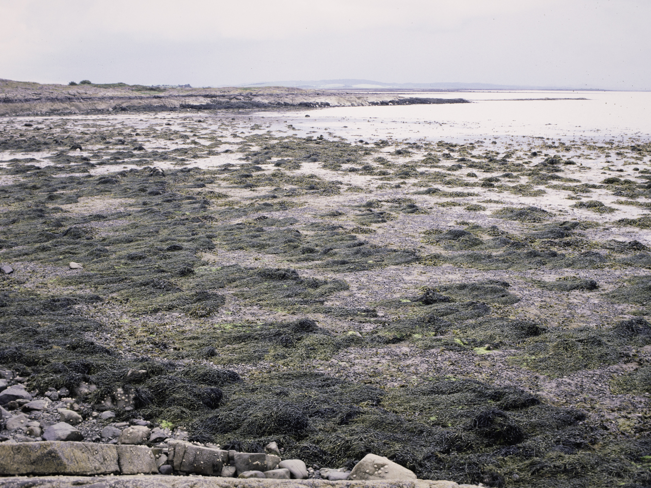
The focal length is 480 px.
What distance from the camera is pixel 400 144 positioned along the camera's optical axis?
31.3 m

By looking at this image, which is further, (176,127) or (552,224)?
(176,127)

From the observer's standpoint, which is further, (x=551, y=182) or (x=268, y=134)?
(x=268, y=134)

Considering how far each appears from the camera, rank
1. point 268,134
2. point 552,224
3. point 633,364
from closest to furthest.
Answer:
point 633,364, point 552,224, point 268,134

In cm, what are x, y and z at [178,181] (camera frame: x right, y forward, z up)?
(-592, 1911, 252)

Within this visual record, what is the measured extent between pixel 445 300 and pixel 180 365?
174 inches

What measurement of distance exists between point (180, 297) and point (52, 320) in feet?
6.41

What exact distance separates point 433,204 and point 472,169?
7.32 meters

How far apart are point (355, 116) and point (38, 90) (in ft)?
136

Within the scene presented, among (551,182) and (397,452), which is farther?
(551,182)

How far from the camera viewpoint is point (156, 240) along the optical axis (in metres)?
11.6

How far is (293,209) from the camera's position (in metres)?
15.1

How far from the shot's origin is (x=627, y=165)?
22065 millimetres

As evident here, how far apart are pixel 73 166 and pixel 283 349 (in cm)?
1998

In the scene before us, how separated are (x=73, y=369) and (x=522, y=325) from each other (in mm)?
5976

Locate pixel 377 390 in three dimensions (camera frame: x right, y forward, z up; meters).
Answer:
(0.58, 5.40, -1.65)

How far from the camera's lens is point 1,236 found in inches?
461

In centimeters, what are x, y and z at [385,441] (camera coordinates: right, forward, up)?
(56, 446, -184)

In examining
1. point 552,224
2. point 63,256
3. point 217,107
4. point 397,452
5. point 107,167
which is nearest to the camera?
point 397,452

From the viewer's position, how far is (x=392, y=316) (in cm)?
751

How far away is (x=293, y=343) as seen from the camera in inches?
259

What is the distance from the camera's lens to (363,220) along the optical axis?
1362cm

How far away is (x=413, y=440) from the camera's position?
4.54 meters
